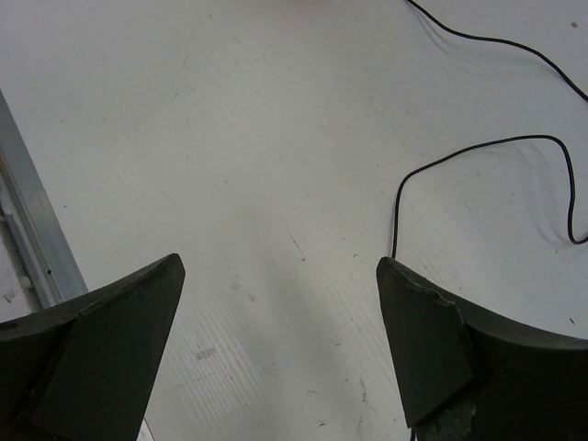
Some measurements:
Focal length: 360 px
**Question:** What's the depth to point (291, 174), in inches? Round it. Leave out the unit.
**Answer:** 12

**Question:** Find the distance between point (476, 86) and the camera. Measure in inches. Round it. Leave out the unit.
**Answer:** 12

**Question:** Which sits closer to the camera, point (169, 101) or point (97, 399), in this frame?
**Answer:** point (97, 399)

**Question:** Where along the depth axis is point (152, 175), counting from the camera, in inches? Round it. Leave out the unit.
**Answer:** 12

**Question:** Which one is farther, camera-wise: point (497, 363) or point (479, 50)?
**Answer:** point (479, 50)

**Question:** If you stretched a string from point (97, 399) straight to point (291, 174), how long would it be, in inches? Round it. Leave out the unit.
**Answer:** 9

